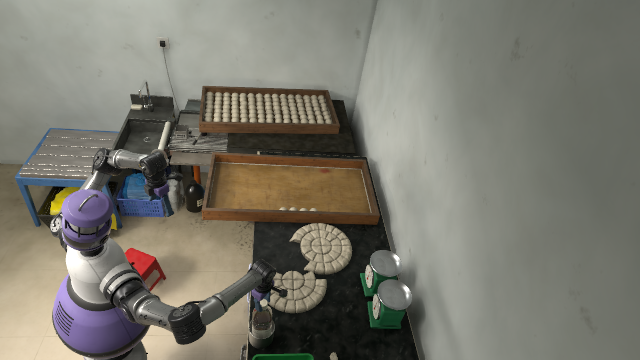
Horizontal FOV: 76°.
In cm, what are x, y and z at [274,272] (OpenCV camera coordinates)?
(-16.3, 33.2, 146.7)

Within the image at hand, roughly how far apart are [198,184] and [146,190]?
6.309 ft

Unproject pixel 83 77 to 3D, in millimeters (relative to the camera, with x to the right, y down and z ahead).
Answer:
(-1812, -785, 3135)

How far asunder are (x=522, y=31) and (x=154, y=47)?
2609mm

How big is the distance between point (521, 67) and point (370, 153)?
1716 mm

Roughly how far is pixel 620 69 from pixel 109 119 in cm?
348.0

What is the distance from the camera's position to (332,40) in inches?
121.78

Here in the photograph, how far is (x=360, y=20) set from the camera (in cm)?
300.8

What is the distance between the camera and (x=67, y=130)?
3.198 metres

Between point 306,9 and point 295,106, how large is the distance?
703 mm

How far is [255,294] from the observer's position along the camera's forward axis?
1.507 metres

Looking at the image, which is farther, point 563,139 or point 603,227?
point 563,139

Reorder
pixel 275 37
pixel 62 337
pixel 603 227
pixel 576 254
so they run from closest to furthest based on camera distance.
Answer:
pixel 603 227
pixel 576 254
pixel 62 337
pixel 275 37

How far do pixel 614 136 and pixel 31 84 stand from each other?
3688 millimetres

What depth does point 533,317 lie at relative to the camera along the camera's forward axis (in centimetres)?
114.5

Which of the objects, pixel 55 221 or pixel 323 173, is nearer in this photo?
pixel 55 221

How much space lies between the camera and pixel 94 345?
5.133ft

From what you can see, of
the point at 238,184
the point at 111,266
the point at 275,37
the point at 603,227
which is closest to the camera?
the point at 603,227

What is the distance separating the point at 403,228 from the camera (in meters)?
2.203

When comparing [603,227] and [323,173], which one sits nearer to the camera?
[603,227]

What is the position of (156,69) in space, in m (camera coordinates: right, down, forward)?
(-1.254, -0.847, 3.138)

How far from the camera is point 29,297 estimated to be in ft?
8.961

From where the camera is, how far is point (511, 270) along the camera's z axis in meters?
1.253
